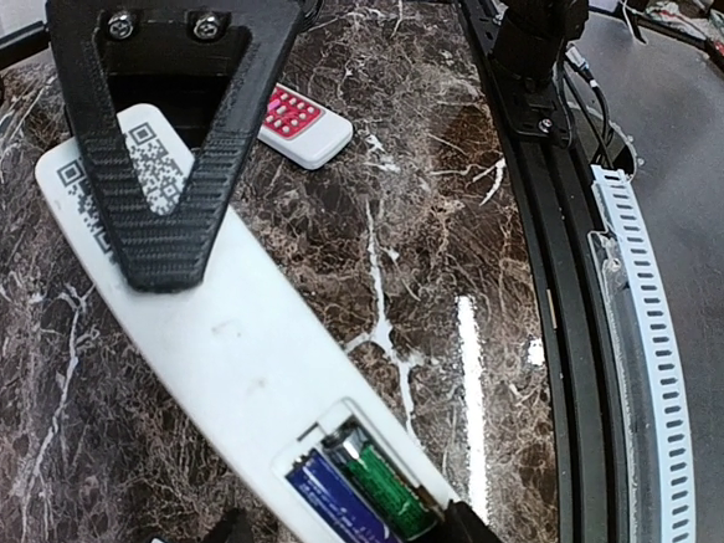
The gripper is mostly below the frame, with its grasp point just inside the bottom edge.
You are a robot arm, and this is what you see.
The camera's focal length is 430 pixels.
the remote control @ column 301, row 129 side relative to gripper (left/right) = left
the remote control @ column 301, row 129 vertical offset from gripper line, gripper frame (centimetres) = up by 8.0
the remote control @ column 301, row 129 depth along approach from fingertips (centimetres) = 27.9
